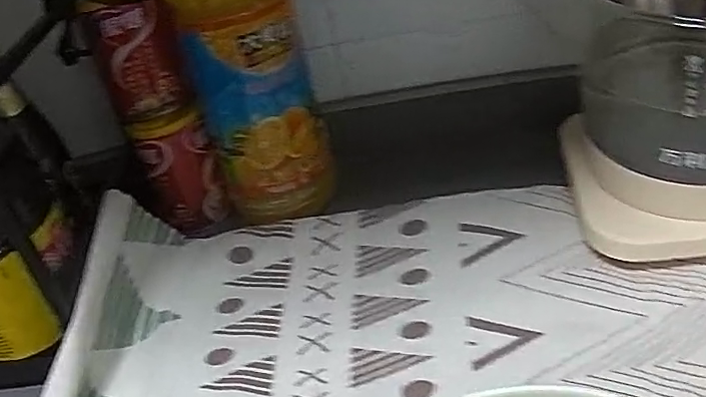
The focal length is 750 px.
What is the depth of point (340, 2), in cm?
52.1
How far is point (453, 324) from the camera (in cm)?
43.8
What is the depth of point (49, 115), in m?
0.531
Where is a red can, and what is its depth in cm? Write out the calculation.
Location: (173, 146)
Endpoints: (150, 183), (216, 160)
Span in pixels = √((216 - 150)² + (183 - 160)²) = 70 px
True span ≈ 5.2 cm
Distance from the camera = focal length × true span / span in pixels = 750 × 5.2 / 70 = 55.7 cm
